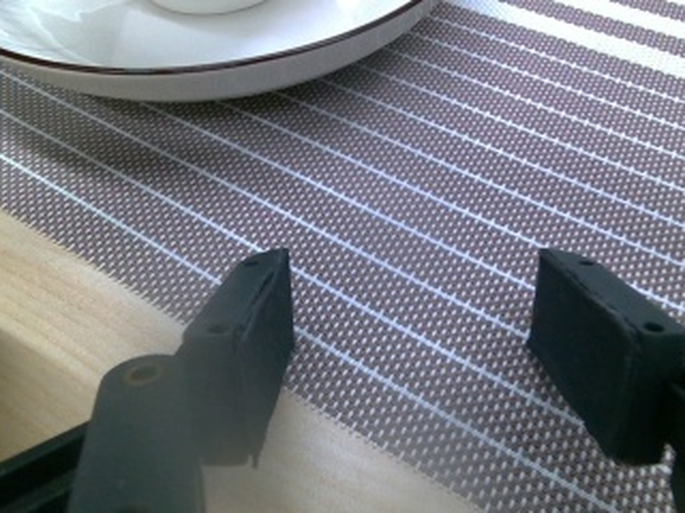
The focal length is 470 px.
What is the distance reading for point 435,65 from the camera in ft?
0.517

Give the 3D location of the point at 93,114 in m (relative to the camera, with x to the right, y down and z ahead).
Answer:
(-0.079, -0.046, 0.153)

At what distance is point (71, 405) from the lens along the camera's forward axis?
105 mm

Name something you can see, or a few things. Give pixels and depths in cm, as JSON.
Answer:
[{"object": "striped mat", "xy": [521, 169], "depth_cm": 13.2}]

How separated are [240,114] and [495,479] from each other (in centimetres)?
12.4

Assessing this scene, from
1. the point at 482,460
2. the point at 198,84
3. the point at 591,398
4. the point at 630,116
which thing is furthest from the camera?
the point at 630,116

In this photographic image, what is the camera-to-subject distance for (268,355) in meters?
0.076

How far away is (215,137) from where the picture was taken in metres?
0.145

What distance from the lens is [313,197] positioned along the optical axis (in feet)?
0.430

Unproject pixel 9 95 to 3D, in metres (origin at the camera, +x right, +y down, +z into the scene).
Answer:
(-0.109, -0.053, 0.160)

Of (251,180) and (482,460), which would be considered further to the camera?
(251,180)

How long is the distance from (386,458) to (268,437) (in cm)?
2.5

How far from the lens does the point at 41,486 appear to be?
0.059m

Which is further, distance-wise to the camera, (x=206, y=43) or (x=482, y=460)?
(x=206, y=43)

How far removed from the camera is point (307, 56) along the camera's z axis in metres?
0.116

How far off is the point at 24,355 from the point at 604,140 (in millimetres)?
166

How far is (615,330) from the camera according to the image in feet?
0.216

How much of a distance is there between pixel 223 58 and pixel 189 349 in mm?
119
